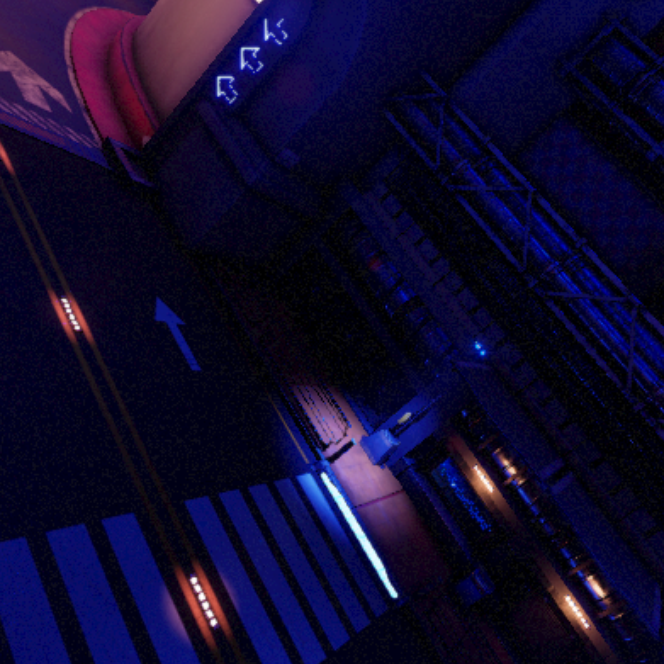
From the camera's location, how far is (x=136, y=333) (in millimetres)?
16101

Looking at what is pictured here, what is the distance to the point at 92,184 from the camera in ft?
66.0

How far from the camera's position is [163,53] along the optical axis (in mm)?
26052

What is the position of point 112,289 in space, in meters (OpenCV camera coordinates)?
(-6.14, -1.20, 16.76)

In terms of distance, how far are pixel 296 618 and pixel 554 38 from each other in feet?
71.4

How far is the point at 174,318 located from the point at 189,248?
4.46 m

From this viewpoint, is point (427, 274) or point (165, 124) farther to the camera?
point (165, 124)

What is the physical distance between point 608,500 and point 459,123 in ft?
50.8

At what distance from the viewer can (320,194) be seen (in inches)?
907

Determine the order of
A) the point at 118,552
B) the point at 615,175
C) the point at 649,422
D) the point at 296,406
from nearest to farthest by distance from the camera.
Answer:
the point at 118,552 → the point at 649,422 → the point at 296,406 → the point at 615,175

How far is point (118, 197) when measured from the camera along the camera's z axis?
20.7 meters

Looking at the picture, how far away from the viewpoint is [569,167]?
69.8 feet

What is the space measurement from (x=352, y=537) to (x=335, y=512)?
912 mm

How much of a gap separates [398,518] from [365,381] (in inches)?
232

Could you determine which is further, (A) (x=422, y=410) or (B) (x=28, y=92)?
(B) (x=28, y=92)

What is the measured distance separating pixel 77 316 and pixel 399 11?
13.6 meters

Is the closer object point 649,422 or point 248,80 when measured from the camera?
point 649,422

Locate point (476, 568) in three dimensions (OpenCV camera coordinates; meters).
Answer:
(5.02, 8.12, 18.00)

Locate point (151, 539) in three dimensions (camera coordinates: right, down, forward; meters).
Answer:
(-3.60, 4.28, 11.77)

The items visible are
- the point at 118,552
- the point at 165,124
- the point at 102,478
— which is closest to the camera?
the point at 118,552

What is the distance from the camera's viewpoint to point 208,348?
18.0m

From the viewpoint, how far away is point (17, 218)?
16.1m

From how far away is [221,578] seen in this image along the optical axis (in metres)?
12.2
